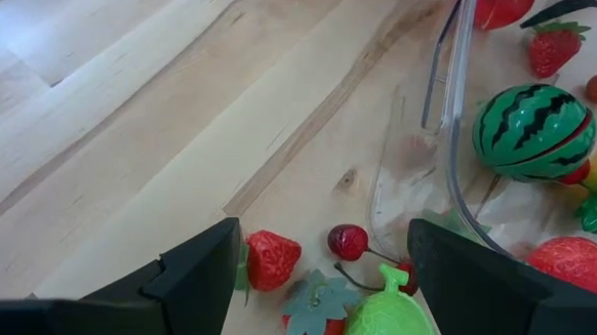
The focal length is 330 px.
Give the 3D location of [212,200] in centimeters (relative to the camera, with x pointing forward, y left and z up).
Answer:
(20.1, 5.2, -2.0)

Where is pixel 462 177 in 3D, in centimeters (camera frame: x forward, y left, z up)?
(23.4, -11.5, -0.7)

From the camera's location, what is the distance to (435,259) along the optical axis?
89mm

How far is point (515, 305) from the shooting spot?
6.2 centimetres

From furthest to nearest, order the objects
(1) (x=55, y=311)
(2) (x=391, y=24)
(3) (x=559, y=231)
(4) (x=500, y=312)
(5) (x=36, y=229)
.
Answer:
(2) (x=391, y=24), (3) (x=559, y=231), (5) (x=36, y=229), (4) (x=500, y=312), (1) (x=55, y=311)

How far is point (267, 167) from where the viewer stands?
21.3cm

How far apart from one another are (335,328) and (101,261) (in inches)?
5.19

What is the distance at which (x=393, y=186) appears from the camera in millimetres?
223

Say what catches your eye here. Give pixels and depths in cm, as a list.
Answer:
- striped watermelon (533, 131): 18.7 cm
- cherry (349, 241): 18.7 cm
- strawberry (554, 48): 26.0 cm
- lime green fruit (390, 320): 16.0 cm

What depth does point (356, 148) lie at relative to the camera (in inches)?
8.98

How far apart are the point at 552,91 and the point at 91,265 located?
0.917 ft

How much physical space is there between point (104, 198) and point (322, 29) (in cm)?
19.2

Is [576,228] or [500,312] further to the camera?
[576,228]

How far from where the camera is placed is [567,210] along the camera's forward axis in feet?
0.784

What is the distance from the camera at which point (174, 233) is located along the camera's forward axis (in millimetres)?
191

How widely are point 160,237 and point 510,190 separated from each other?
237 mm

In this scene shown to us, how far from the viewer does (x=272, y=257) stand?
169 mm
